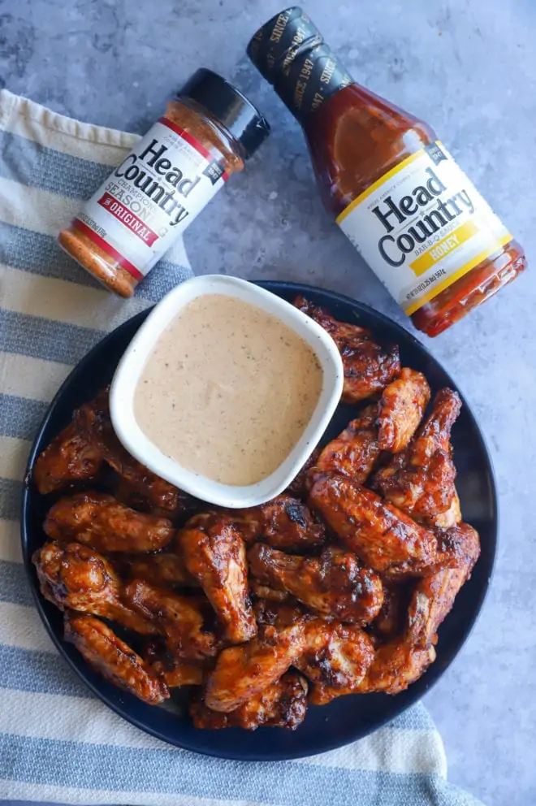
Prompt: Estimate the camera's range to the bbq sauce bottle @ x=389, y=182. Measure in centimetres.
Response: 67.3cm.

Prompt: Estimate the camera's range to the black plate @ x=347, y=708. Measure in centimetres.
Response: 71.7cm.

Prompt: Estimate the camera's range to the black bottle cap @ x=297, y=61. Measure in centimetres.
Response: 66.8cm.

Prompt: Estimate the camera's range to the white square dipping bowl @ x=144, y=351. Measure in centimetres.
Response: 64.7cm.

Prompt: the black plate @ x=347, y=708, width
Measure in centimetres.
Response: 28.3cm.

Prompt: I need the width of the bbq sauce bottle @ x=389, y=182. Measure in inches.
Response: 3.0in.

